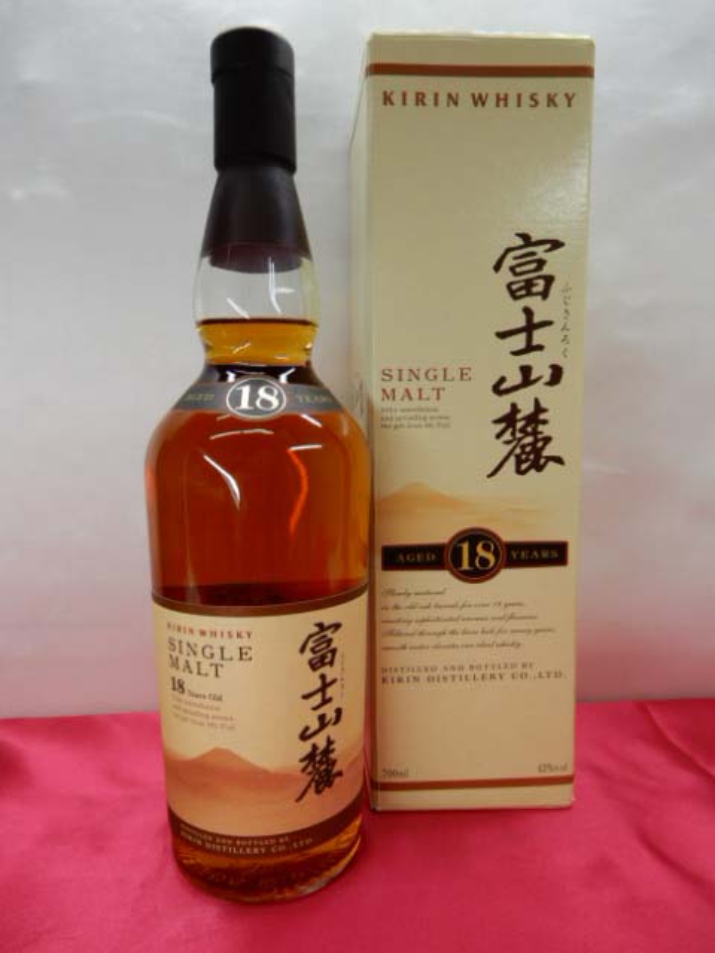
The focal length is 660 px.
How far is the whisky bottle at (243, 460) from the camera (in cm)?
24.4
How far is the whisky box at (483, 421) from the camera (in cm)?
31.1
